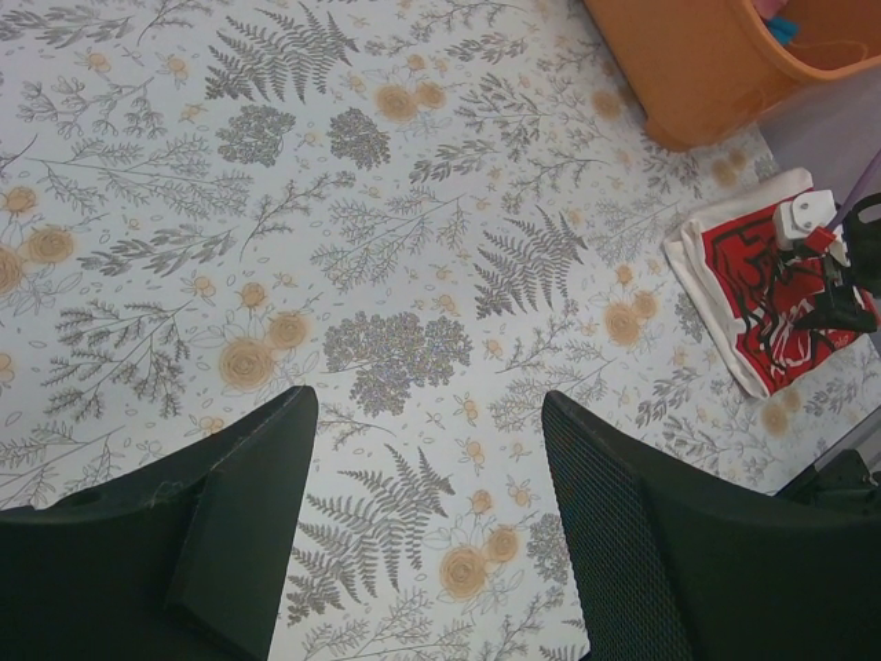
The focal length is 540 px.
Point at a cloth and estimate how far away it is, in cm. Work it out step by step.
Position in the image: (750, 303)
Opposite edges: (731, 198), (806, 372)
Apparent size = √((806 − 731)² + (372 − 198)²) = 189 px
Real size ≈ 22.1 cm
Distance from the camera = focal length × real size / apparent size = 540 × 22.1 / 189 = 63.1 cm
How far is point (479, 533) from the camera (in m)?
0.444
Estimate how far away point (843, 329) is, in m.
0.582
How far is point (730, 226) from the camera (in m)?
0.629
